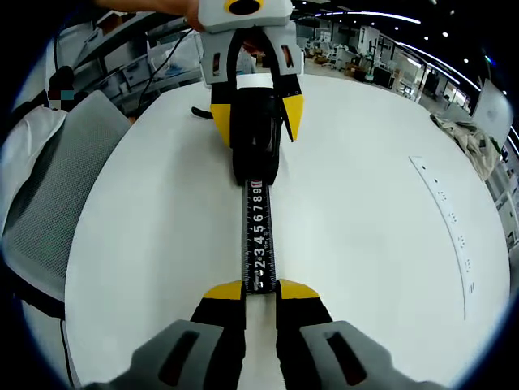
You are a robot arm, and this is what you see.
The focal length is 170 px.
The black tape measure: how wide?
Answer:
2.3 centimetres.
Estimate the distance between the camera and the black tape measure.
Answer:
11.2 centimetres.
